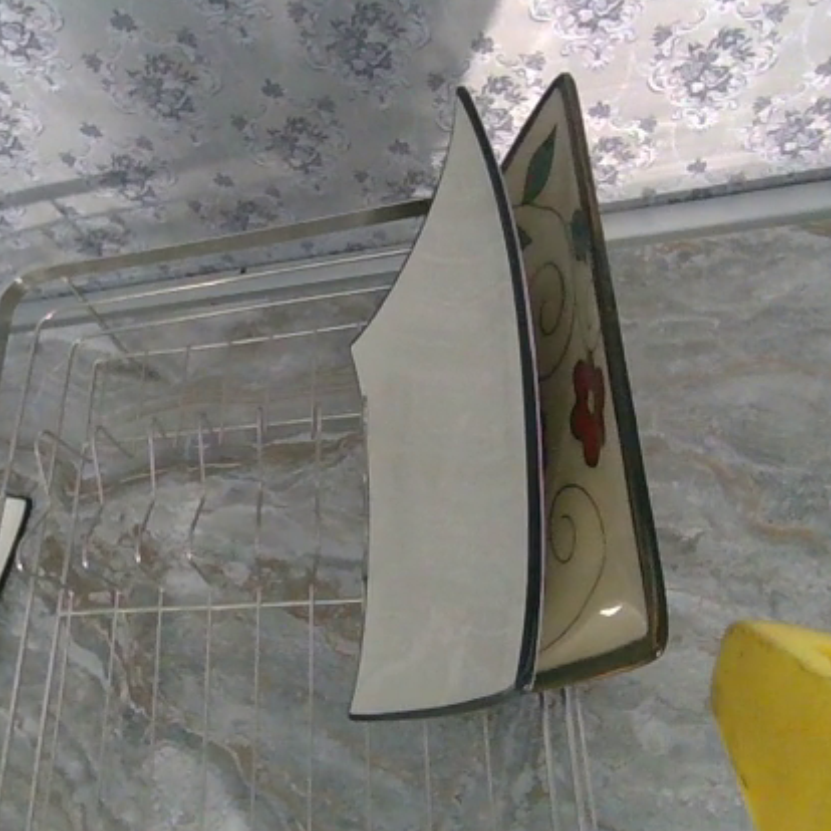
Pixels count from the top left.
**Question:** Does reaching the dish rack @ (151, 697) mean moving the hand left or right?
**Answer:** Left for the dish rack @ (151, 697).

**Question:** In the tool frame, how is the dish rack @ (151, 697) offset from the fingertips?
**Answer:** It's 10.0 centimeters to the left, 29.9 centimeters down and 26.4 centimeters forward in the gripper's frame.

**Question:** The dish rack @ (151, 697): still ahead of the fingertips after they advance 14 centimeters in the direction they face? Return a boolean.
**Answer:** True

